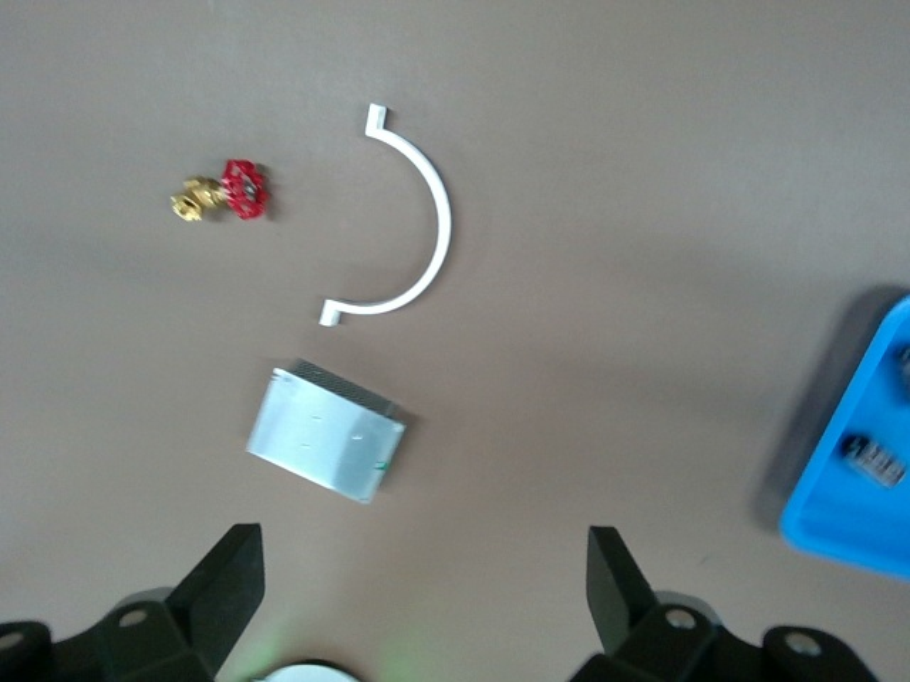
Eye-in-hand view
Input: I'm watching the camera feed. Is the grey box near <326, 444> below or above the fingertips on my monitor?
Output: above
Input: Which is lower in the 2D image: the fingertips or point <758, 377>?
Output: the fingertips
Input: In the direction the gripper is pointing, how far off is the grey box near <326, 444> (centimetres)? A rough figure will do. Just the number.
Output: 36
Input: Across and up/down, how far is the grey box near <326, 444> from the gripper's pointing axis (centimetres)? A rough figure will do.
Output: left 12, down 6
